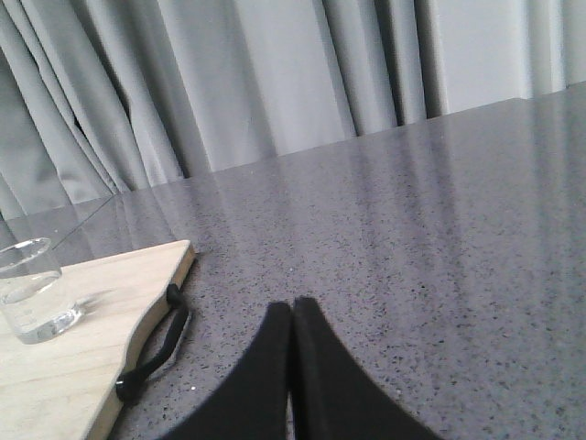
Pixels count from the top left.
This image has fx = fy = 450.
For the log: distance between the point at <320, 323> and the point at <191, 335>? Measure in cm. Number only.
23
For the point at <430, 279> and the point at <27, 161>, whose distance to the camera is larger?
point at <27, 161>
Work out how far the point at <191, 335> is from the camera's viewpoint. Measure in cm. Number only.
31
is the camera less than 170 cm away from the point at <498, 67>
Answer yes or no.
Yes.
